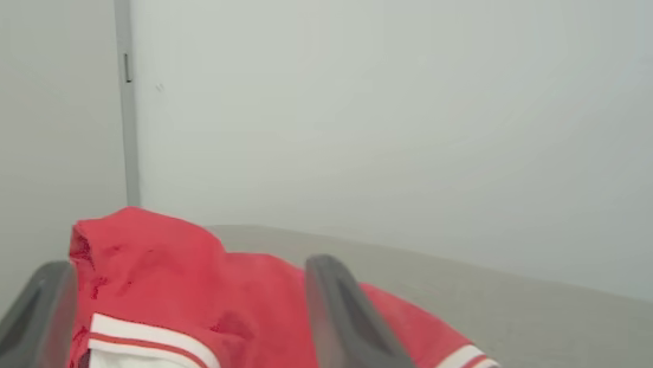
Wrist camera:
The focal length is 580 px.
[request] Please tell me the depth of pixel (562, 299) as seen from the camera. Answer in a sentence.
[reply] The distance between the lens and pixel (562, 299) is 45.9 centimetres.
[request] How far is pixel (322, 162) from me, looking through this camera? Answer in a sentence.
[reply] From the lens, pixel (322, 162) is about 70.1 centimetres away.
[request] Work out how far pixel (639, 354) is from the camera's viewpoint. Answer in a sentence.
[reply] Pixel (639, 354) sits 39.5 centimetres from the camera.
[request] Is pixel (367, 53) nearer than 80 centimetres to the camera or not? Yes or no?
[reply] yes
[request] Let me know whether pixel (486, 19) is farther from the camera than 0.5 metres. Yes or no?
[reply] yes
